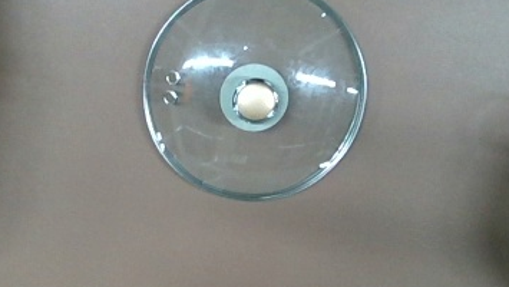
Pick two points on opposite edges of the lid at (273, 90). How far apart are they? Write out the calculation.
True span ~ 24.2 cm
Endpoints: (144, 90), (366, 90)
Span in pixels = 366 - 144 = 222 px
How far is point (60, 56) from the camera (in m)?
0.605
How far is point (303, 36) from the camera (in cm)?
59.3
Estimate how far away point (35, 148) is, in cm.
62.9
